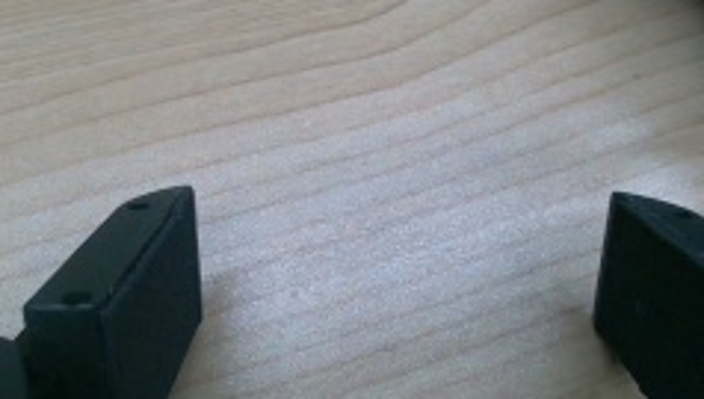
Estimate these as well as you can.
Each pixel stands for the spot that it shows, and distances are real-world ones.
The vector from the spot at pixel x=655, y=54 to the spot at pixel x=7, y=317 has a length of 13.6 centimetres.
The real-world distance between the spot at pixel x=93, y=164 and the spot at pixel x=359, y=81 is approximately 5.5 centimetres.
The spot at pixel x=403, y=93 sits 13.1 centimetres from the camera.
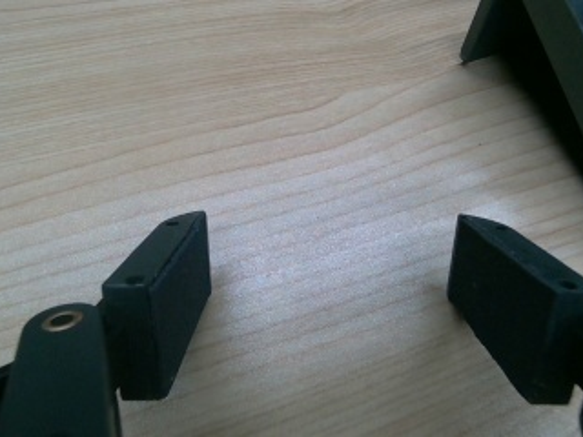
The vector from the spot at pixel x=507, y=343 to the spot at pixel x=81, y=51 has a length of 17.2 centimetres.
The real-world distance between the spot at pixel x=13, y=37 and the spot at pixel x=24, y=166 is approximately 6.9 centimetres.
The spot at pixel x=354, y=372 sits 9.9 centimetres from the camera.
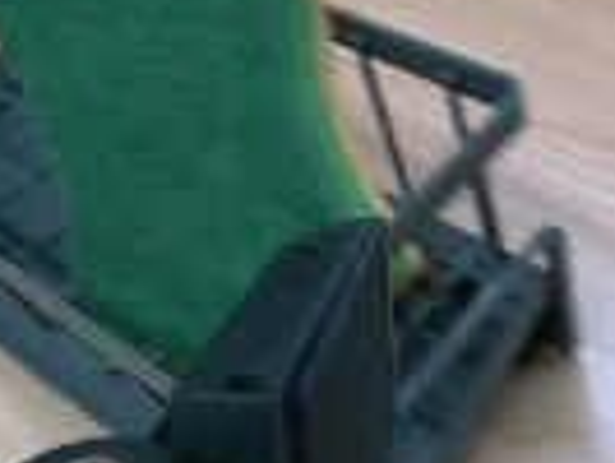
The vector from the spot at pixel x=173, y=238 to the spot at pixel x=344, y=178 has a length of 3.9 centimetres.
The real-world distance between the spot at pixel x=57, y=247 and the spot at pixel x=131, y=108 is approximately 11.7 centimetres.
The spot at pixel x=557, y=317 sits 26.4 centimetres from the camera.
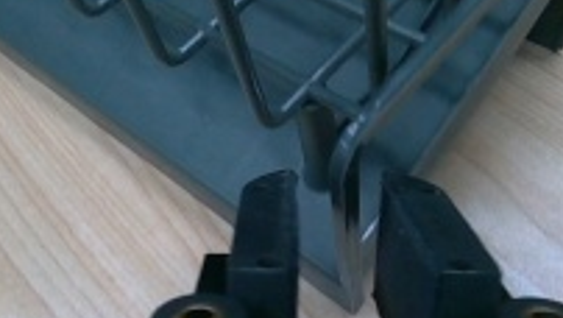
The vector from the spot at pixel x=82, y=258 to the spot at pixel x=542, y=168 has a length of 11.5 centimetres.
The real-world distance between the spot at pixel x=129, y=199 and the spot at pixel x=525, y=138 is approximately 10.2 centimetres.
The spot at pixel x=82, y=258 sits 15.3 centimetres from the camera.
